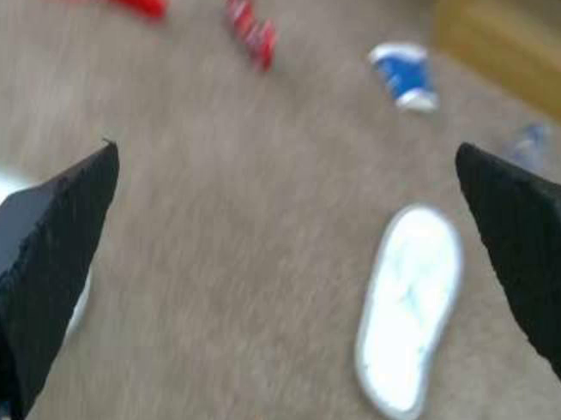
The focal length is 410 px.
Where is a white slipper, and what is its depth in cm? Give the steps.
Position in the image: (419, 262)
Opposite edges: (381, 412), (433, 209)
Size in the image = sqrt((433 - 381)^2 + (412 - 209)^2) = 210 px
Real size: about 24.6 cm
Distance = focal length * real size / size in the image = 410 * 24.6 / 210 = 48.0 cm
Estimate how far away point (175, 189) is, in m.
0.503
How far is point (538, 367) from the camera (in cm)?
52.2
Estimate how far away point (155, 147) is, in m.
0.529
